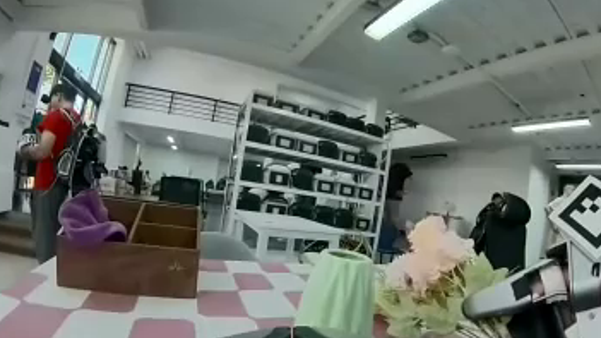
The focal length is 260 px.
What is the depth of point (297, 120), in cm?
302.2
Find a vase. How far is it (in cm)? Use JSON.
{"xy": [338, 290], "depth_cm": 16.1}
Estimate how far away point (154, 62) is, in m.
4.474
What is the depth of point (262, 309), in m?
0.341
